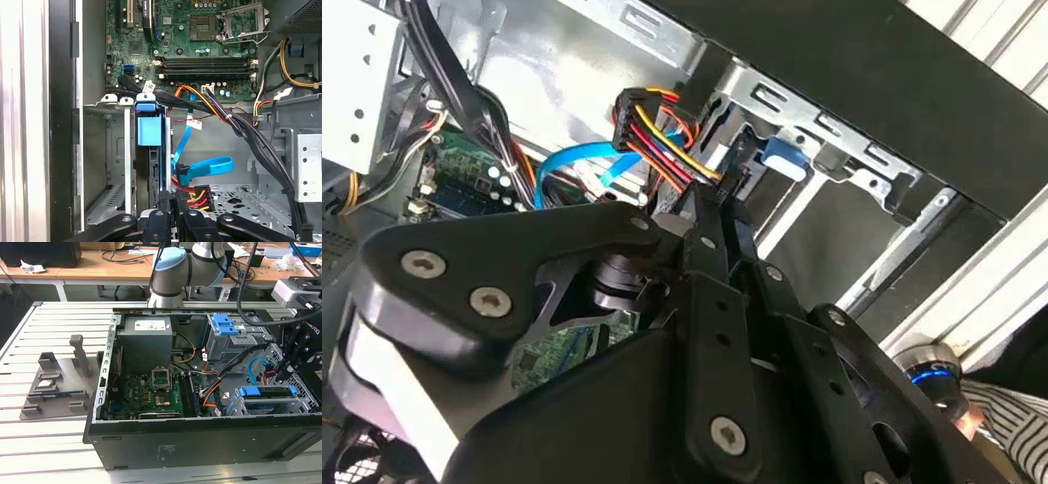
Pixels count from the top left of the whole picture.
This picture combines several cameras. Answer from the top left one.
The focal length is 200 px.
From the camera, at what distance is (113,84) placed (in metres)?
0.33

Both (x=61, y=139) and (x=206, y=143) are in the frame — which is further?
(x=206, y=143)

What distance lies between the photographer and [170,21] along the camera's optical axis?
0.33 m

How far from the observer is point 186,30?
324 millimetres

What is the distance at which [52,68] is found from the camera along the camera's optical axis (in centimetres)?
16.9

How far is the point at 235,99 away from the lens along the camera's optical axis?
12.72 inches

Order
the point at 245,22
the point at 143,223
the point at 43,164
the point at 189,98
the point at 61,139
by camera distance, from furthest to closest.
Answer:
1. the point at 43,164
2. the point at 245,22
3. the point at 189,98
4. the point at 61,139
5. the point at 143,223

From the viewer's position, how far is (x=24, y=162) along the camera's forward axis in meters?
0.35

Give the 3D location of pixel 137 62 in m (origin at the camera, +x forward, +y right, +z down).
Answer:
(0.325, -0.035, -0.099)

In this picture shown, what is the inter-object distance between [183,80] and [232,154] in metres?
0.15

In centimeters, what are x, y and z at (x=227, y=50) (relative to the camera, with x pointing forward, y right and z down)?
(32.1, 11.0, -11.8)

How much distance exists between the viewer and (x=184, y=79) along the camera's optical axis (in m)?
0.32

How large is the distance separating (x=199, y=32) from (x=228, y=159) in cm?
22.2

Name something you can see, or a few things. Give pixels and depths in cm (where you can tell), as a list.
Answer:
- disk [150,129]: 18.3 cm
- drive cage [113,151]: 33.9 cm
- motherboard [201,45]: 32.4 cm
- power plug [193,196]
- blue data cable [205,166]

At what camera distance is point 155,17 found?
0.28m

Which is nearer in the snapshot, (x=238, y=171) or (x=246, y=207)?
(x=246, y=207)

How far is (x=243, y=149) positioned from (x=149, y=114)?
0.22m

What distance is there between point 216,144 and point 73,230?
9.76 inches
